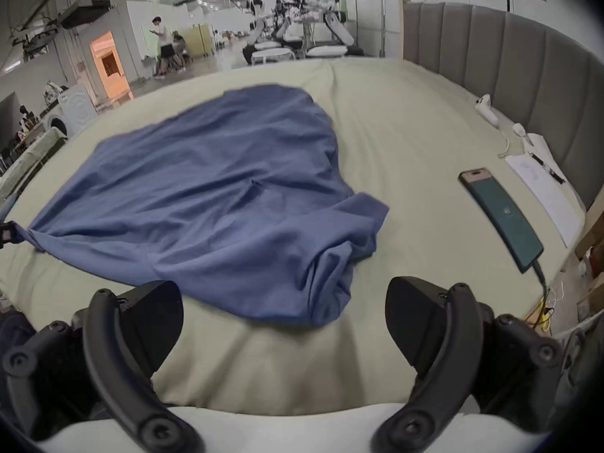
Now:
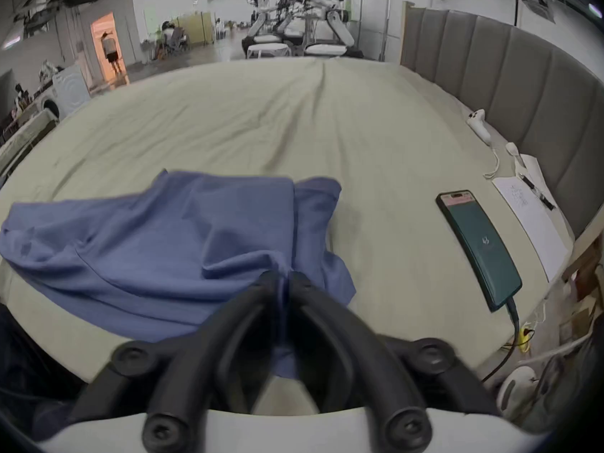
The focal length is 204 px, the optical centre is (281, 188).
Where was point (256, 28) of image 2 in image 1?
[255, 36]
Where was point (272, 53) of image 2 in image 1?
[276, 59]
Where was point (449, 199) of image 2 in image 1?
[470, 176]
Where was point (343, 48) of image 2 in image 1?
[344, 48]
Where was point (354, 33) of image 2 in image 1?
[352, 33]
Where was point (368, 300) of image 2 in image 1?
[415, 270]
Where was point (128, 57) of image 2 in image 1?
[130, 74]
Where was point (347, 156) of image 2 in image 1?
[372, 146]
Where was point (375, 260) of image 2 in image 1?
[414, 235]
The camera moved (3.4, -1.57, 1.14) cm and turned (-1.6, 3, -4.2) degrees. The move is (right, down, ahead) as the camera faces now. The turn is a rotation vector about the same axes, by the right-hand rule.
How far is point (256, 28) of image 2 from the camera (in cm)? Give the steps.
In image 1: (255, 36)
Lens distortion: too large to triangulate
Depth by eye ≈ 296.9 cm
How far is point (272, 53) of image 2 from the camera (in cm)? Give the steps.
In image 1: (276, 59)
Lens distortion: too large to triangulate
Depth by eye ≈ 126.4 cm
